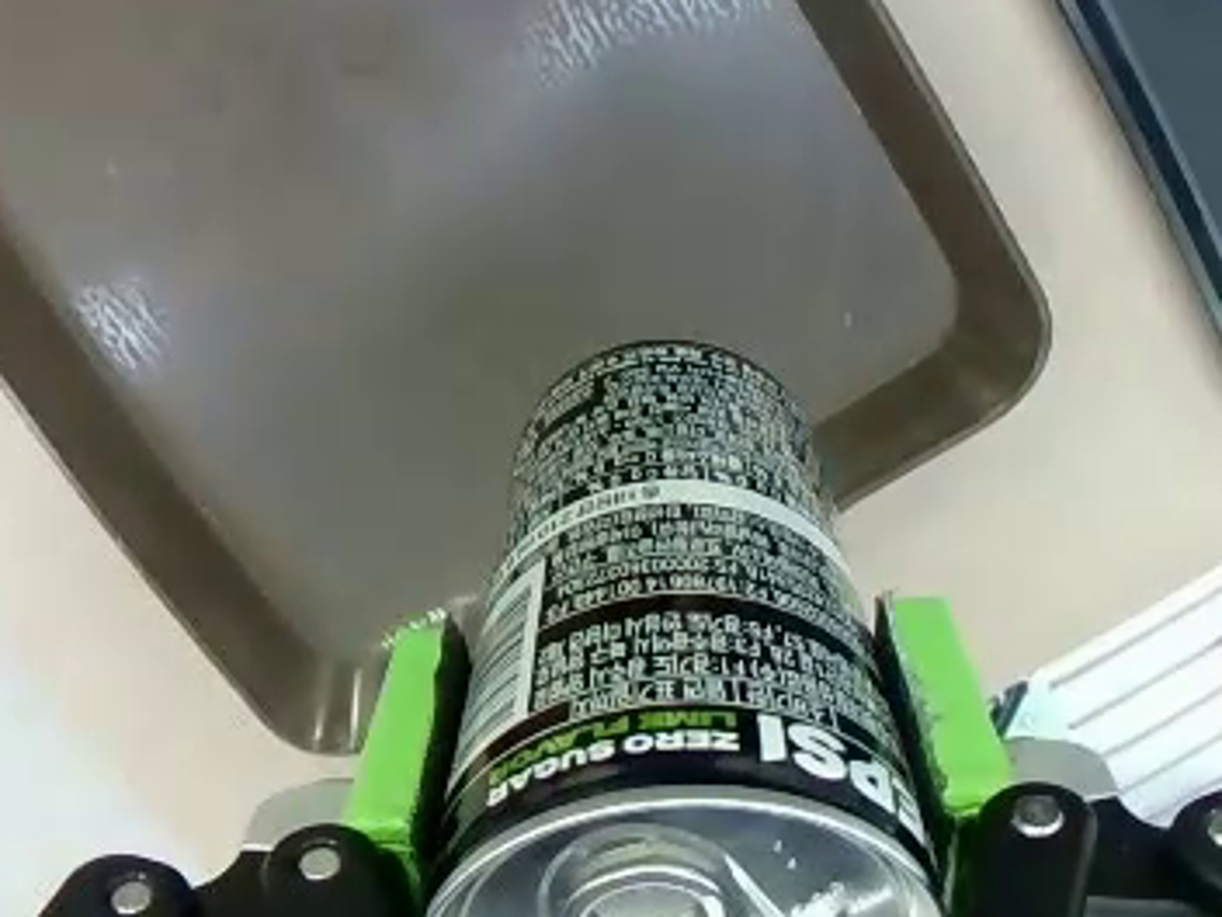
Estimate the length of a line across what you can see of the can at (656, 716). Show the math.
Physical size ≈ 4.2 cm
Edges: (464, 727), (887, 704)
Apparent size = √((887 − 464)² + (727 − 704)²) = 424 px
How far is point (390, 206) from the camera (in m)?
0.371
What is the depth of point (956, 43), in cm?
35.5
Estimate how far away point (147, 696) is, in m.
0.432
